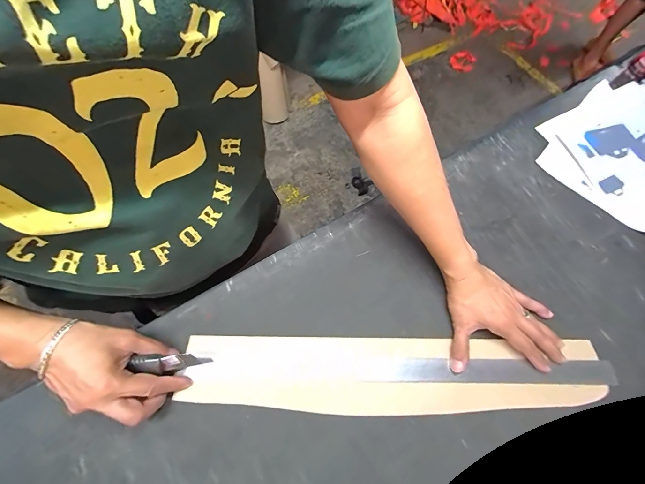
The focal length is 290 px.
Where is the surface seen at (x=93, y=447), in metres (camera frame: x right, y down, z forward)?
(-0.272, 0.243, 0.343)

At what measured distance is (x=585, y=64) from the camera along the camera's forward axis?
201.2 cm

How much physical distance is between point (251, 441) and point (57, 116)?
37.6 cm

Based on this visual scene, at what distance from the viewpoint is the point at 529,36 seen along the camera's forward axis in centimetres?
208.7

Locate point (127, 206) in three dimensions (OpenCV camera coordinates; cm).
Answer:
(-16.6, -3.0, 24.6)

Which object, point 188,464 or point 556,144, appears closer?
point 188,464

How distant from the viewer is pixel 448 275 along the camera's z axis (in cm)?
39.5

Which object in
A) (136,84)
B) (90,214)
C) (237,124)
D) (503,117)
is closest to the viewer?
(136,84)

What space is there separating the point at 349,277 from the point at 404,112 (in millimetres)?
236

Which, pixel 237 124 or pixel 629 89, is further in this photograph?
pixel 629 89

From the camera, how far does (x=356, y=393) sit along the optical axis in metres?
0.377

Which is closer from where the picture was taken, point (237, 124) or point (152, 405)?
point (237, 124)

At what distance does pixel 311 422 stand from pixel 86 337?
0.275 meters

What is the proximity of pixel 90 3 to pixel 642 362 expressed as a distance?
2.235 feet

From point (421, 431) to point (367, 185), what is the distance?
129.8 centimetres

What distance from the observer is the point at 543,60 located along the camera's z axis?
2.012 meters

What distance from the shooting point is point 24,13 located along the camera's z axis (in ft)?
0.409

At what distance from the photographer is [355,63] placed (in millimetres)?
234

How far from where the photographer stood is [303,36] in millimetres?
209

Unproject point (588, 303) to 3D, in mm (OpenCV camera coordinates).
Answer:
(402, 93, 437)

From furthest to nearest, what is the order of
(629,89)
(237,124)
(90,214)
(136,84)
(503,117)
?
(503,117) → (629,89) → (237,124) → (90,214) → (136,84)

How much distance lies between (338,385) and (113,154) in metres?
0.350

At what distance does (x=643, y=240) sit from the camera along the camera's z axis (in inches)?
18.88
